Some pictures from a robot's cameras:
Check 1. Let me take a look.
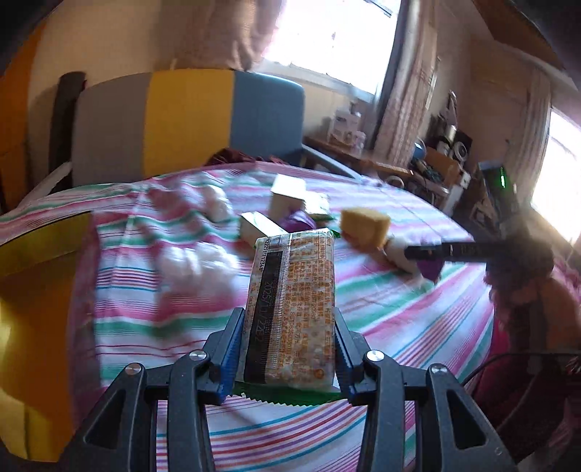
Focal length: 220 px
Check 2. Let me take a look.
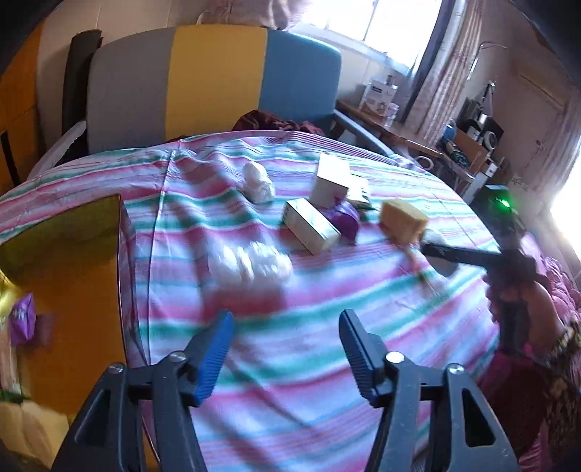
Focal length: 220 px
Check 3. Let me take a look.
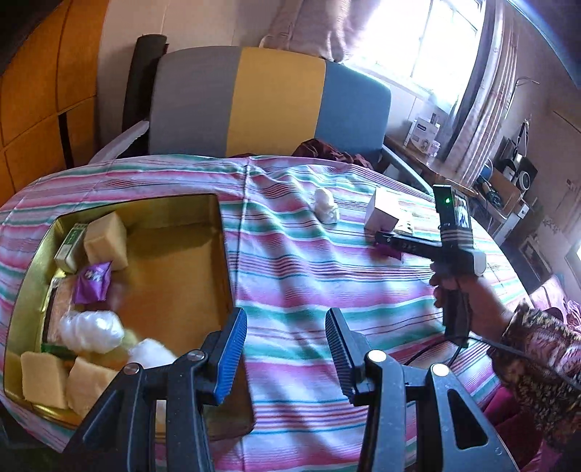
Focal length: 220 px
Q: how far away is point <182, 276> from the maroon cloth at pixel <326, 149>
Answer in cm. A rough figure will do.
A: 65
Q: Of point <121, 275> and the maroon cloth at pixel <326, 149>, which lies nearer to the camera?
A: point <121, 275>
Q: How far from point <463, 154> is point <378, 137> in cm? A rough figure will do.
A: 90
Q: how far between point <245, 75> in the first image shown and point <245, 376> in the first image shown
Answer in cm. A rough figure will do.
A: 111
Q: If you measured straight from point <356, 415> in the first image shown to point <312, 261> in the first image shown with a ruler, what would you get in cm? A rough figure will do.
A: 13
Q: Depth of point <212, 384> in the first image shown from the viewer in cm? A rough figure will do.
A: 6
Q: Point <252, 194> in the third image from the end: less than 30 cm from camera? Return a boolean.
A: False
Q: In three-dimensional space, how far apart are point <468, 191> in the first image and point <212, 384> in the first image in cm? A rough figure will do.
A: 299
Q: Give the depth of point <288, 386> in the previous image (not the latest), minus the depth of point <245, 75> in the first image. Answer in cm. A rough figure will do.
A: -60
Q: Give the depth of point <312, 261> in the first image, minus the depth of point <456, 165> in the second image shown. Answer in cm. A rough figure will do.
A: -117
